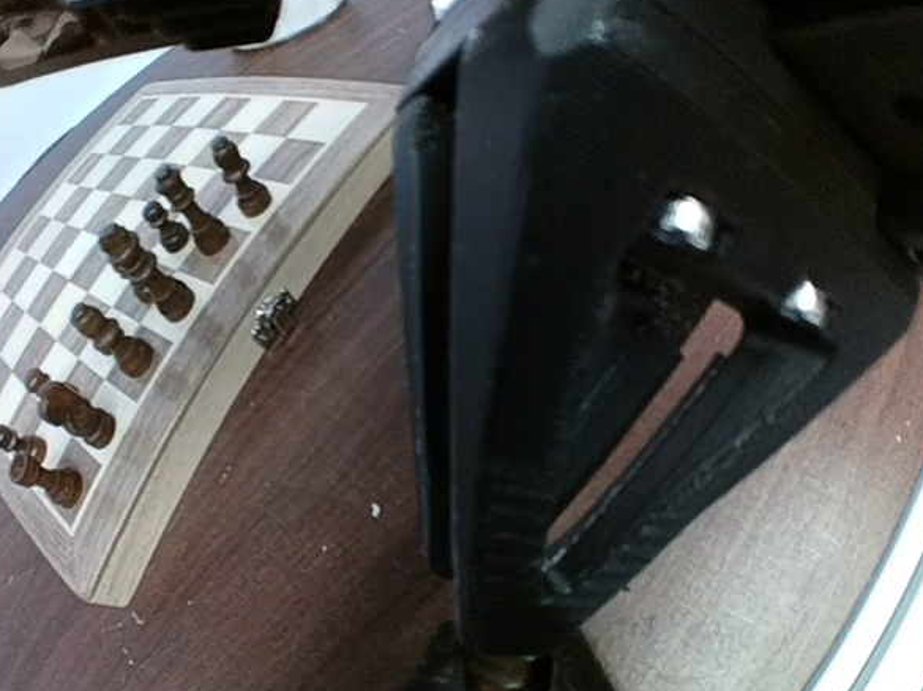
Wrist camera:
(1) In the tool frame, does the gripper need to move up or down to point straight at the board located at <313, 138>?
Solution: Move up.
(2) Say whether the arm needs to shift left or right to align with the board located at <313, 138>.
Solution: Left!
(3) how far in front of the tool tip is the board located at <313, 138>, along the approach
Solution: Looks like 208 mm.
